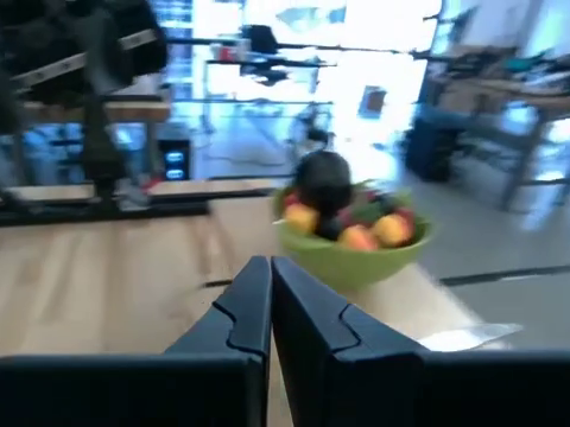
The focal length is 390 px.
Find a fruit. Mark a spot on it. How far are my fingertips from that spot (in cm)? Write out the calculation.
Where the fingertips would meet: pixel (277, 277), depth ≈ 10.9 cm
Fruit: pixel (302, 217), depth ≈ 33.6 cm
Ahead = object depth - fingertip depth = 33.6 - 10.9 = 22.7 cm
Right of the fingertips ≈ 4.4 cm
Down from the fingertips ≈ -1.3 cm
Total distance = sqrt(ahead^2 + right^2 + down^2) = sqrt(22.7^2 + 4.4^2 + (-1.3)^2) = 23.2 cm
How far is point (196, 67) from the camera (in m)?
4.361
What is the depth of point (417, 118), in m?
3.343
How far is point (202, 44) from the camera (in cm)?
427.3
